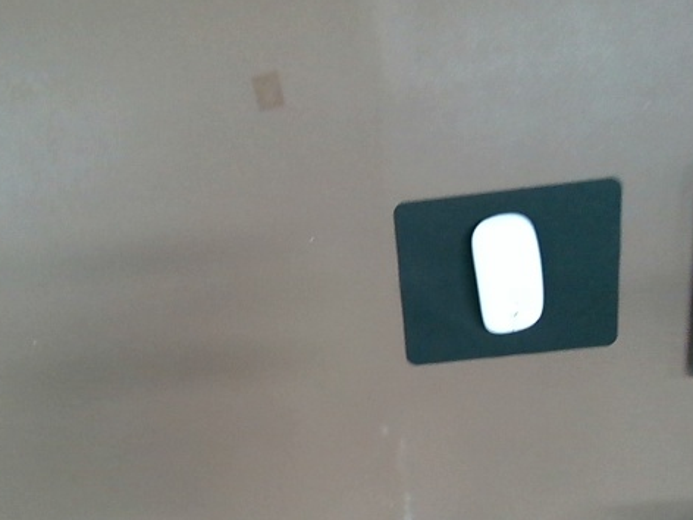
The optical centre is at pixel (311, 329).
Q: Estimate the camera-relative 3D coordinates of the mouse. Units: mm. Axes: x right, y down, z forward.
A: (186, -54, 535)
